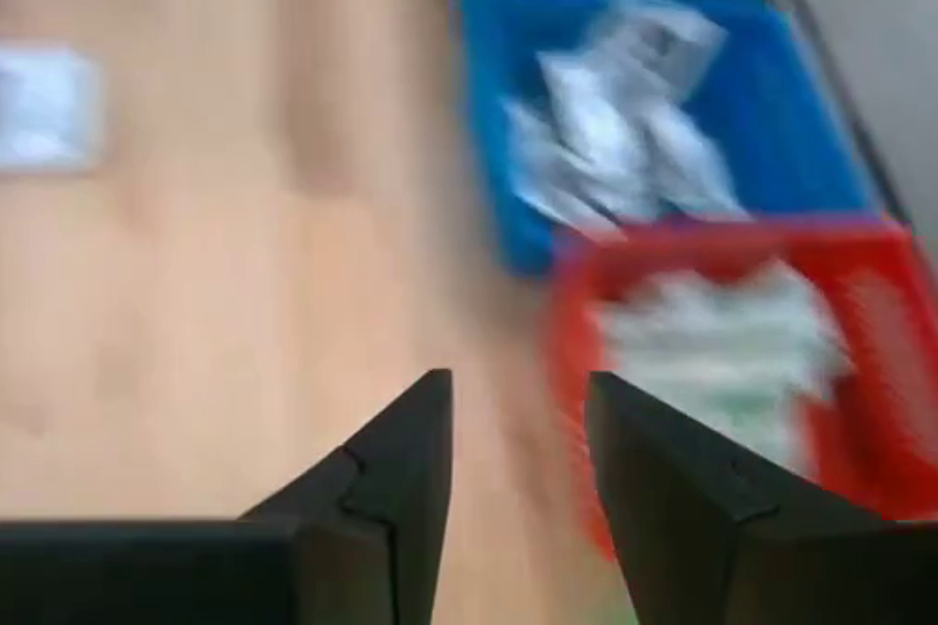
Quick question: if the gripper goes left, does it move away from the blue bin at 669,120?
Yep.
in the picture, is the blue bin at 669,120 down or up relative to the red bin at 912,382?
up
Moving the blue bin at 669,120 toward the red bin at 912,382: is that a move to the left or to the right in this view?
right
